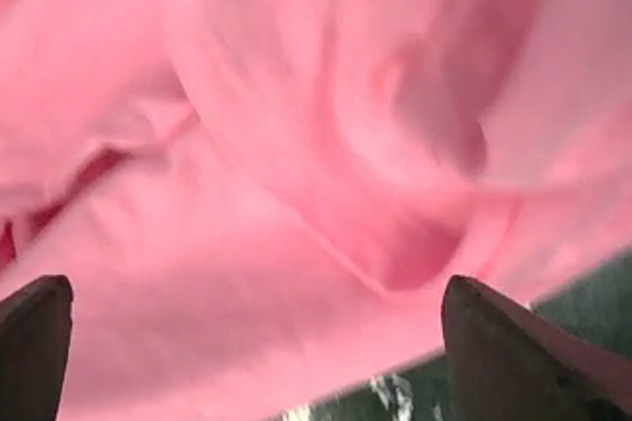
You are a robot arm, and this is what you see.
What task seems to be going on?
The gripper seems to be handling the cloth, perhaps to fold or flatten it.
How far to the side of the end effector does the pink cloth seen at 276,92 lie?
0.6 cm right
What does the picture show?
A rumpled pink cloth lies on a dark surface, with dark gripper fingers at the lower corners.
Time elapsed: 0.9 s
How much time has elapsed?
0.9 seconds
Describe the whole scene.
A wrinkled pink cloth fills most of the view, with folds near the top and a smoother area towards its lower edge. Beneath it is a dark greenish surface with some pale marks. Two dark gripper fingers come in from the lower left and lower right.
